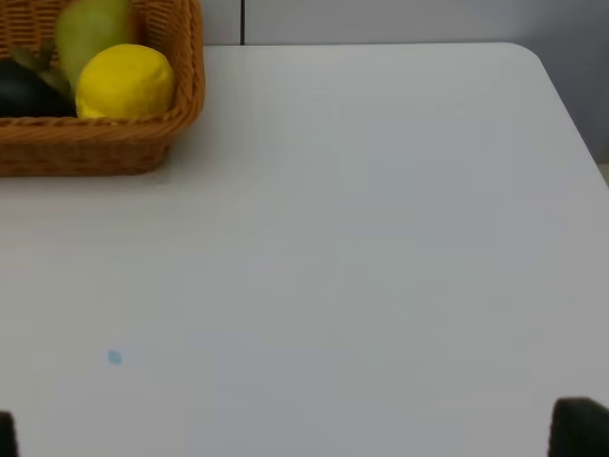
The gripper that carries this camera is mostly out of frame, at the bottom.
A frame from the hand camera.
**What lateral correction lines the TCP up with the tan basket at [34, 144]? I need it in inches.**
6.1 in left

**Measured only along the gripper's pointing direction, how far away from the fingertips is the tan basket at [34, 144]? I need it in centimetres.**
37.9 cm

